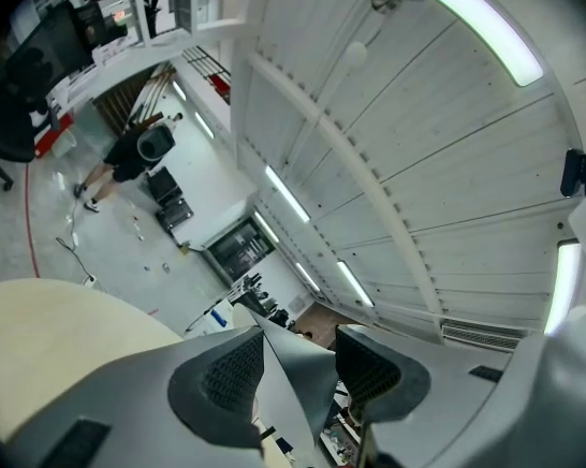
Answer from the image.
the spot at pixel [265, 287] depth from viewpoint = 206.0 in
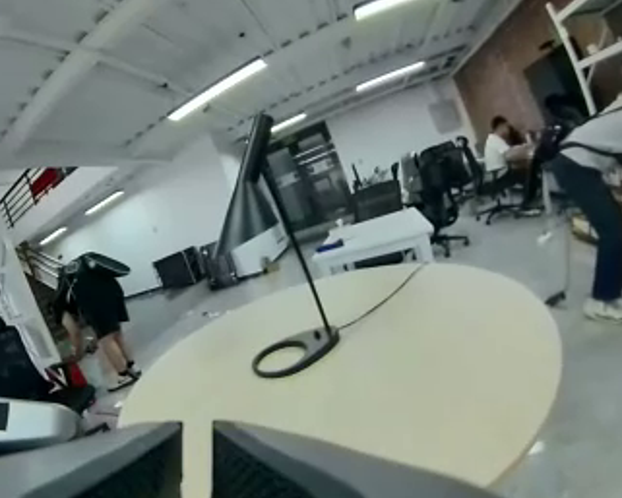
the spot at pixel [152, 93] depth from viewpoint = 114.1 in
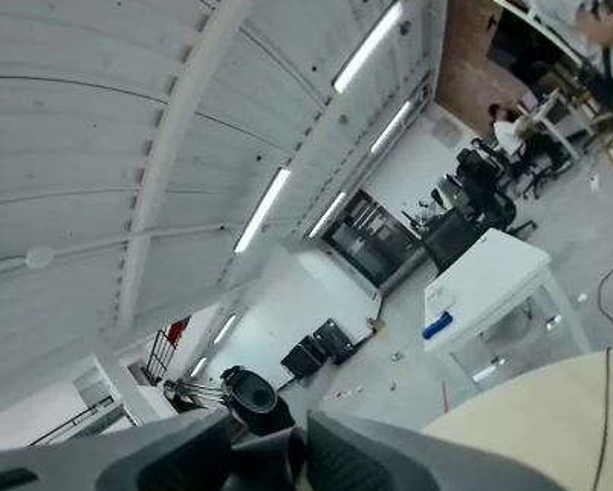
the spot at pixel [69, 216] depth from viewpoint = 46.8 in
